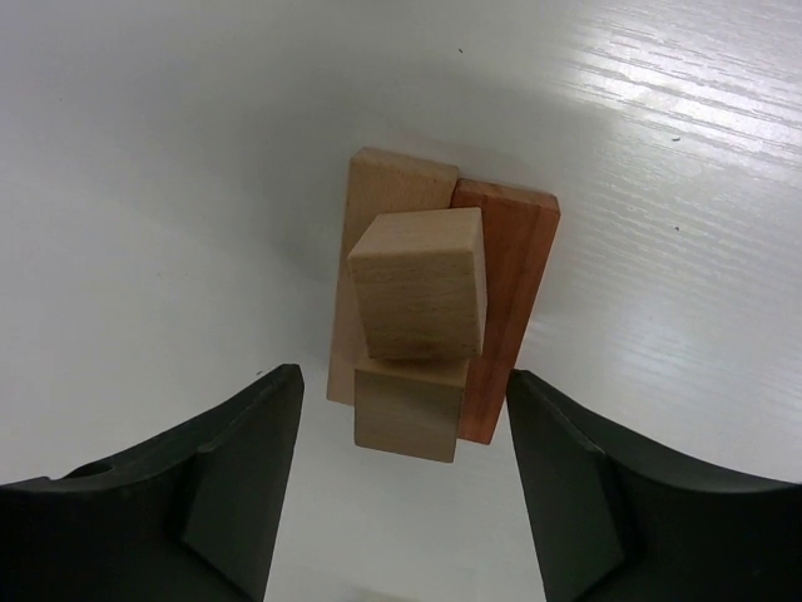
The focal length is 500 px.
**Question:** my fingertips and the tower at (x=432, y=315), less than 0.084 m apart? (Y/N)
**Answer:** Y.

